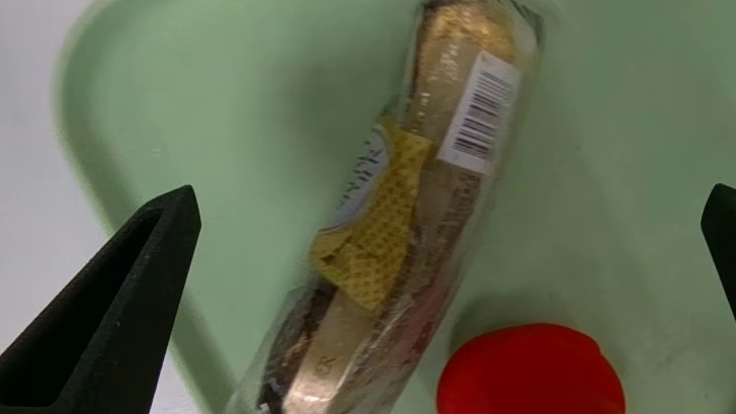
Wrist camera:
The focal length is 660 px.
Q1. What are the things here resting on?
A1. A pale green tray

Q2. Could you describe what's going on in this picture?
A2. A long item in clear plastic wrapping, with a yellow label and a white barcode sticker, lies diagonally on a pale green tray. Part of a smooth, bright red object shows near the bottom. Black gripper fingers reach in from the left and right edges.

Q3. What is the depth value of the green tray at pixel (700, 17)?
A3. 18 centimeters

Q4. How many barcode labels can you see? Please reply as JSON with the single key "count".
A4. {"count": 1}

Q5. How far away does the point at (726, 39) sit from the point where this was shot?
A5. 18 centimeters

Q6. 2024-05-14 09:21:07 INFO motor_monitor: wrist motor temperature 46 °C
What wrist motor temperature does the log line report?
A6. The log line reports a wrist motor temperature of 46 °C.

